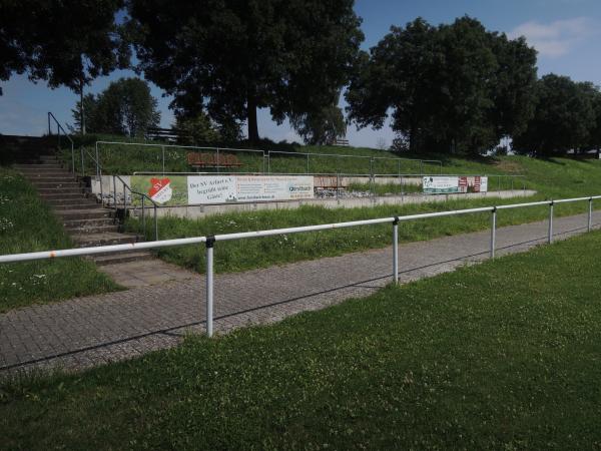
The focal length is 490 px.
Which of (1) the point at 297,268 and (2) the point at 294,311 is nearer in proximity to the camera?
(2) the point at 294,311

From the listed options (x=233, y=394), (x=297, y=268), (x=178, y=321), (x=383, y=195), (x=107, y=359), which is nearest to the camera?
(x=233, y=394)

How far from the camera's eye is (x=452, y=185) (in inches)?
993

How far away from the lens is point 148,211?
13211 mm

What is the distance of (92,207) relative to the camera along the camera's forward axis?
43.1ft

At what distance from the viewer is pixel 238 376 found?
4.07m

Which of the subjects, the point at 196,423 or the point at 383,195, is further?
the point at 383,195

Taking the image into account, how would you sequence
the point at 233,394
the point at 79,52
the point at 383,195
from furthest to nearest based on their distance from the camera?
1. the point at 383,195
2. the point at 79,52
3. the point at 233,394

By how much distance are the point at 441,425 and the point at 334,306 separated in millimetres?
3150

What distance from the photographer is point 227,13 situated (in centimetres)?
2461

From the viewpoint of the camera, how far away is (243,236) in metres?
5.48

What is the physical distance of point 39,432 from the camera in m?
3.20

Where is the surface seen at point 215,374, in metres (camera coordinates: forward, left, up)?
(4.11, 0.72, -1.26)

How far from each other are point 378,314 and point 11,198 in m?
9.84

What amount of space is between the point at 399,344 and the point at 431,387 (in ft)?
3.26

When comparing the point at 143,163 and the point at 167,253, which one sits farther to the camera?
the point at 143,163

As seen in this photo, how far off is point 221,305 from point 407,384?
11.2 ft

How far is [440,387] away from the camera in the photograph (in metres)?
3.77

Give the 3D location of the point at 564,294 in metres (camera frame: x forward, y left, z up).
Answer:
(6.63, -3.61, -0.94)

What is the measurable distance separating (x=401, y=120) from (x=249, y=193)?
3488cm

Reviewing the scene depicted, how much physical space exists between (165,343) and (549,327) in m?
4.08

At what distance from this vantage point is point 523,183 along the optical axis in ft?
111

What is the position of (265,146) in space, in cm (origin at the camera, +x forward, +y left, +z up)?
(2995, 213, 485)
